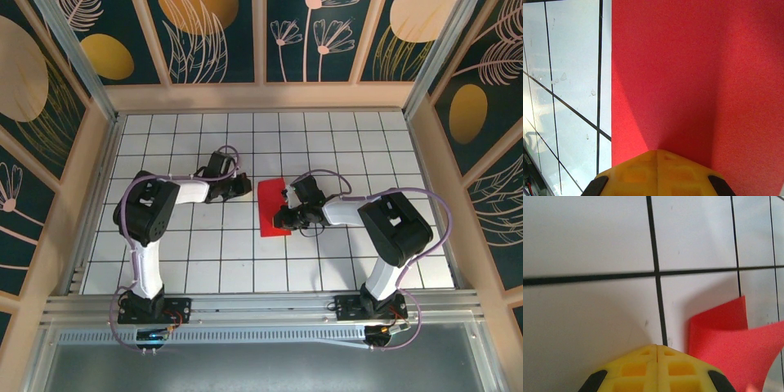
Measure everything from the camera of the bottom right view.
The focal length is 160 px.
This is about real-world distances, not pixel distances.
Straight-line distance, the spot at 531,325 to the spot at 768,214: 265 mm.
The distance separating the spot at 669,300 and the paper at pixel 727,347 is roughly 71 mm.
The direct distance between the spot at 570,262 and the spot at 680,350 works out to 85 mm.
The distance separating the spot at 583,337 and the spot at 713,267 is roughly 110 mm.
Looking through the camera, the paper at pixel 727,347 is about 134 mm away.
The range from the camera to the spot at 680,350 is 109 mm.
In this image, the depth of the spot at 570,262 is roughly 71 mm.
